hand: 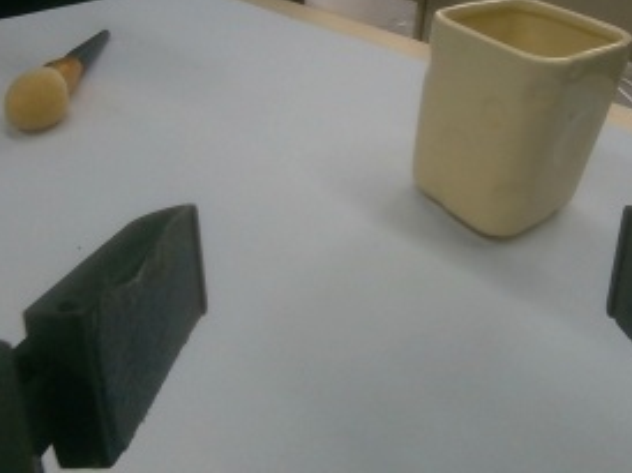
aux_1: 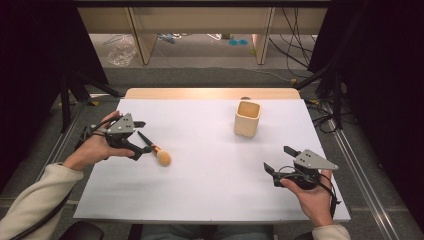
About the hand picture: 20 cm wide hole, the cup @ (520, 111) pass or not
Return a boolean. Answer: True
